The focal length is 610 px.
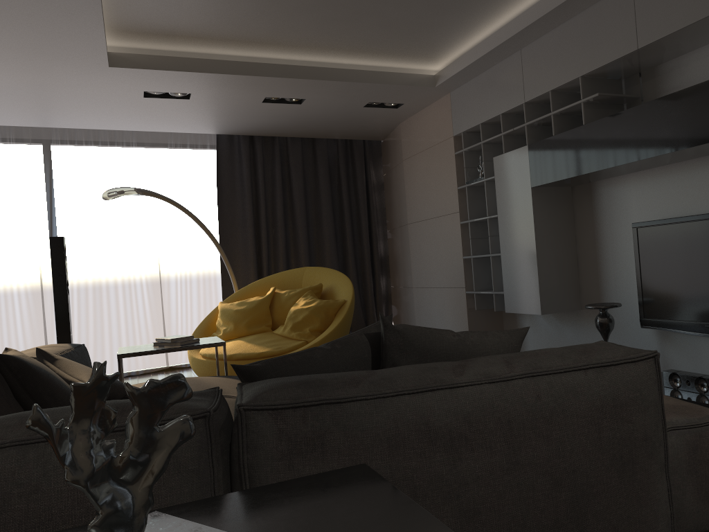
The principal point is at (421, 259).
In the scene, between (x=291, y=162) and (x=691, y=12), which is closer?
(x=691, y=12)

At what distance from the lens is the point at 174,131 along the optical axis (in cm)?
624

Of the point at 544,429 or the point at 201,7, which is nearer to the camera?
the point at 544,429

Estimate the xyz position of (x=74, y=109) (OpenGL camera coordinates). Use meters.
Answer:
(-2.97, 1.29, -5.22)

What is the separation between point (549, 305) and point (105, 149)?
4.86 m

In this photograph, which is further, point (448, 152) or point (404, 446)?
point (448, 152)

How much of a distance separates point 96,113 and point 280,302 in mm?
2357

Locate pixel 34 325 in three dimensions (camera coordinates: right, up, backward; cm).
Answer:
(-383, -65, -602)

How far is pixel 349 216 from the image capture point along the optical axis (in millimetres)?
7369

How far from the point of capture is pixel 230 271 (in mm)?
5984

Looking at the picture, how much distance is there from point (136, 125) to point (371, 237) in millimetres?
2887

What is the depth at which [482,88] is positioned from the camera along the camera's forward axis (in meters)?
5.09

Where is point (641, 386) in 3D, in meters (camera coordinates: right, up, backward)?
(0.55, -0.31, -1.51)

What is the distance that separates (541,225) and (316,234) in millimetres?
3438

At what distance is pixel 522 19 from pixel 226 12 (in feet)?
6.51

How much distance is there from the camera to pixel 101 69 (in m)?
4.33

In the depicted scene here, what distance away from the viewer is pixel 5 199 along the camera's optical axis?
5.94 m

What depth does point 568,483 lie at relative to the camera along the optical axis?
1409 millimetres

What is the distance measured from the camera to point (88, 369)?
2476 mm

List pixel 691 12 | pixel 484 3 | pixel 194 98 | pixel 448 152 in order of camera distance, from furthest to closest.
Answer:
pixel 448 152 > pixel 194 98 > pixel 484 3 > pixel 691 12

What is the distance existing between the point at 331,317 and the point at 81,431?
13.9 ft

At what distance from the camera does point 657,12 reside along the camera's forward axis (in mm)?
3403

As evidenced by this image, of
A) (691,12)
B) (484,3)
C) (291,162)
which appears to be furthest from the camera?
(291,162)
